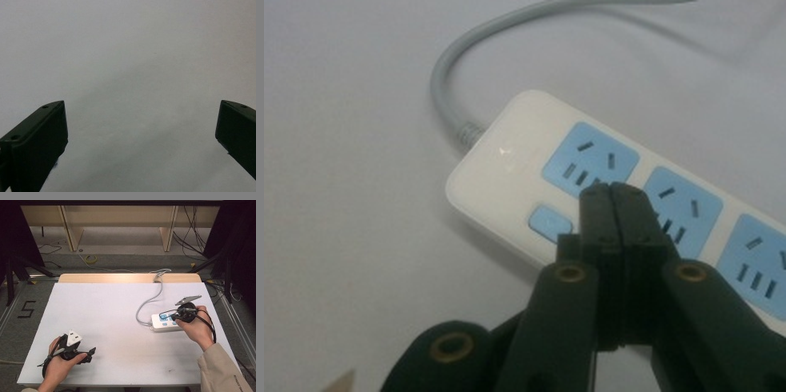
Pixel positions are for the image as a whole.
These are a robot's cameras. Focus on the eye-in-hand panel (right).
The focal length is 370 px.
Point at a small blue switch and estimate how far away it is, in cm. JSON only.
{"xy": [551, 221], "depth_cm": 15.6}
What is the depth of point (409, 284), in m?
0.172
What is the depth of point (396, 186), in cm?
18.9
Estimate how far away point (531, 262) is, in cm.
16.1
